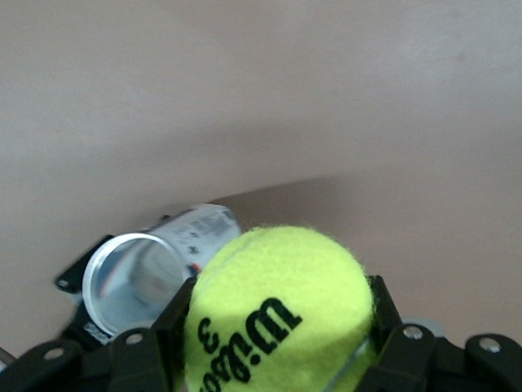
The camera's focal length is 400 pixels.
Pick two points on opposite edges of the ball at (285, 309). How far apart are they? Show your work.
Actual size ≈ 5.7 cm
Opposite edges: (189, 309), (372, 309)
Size in the image = 372 - 189 = 183 px
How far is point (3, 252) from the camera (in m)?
0.508
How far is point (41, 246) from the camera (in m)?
0.504
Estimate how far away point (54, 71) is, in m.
0.474
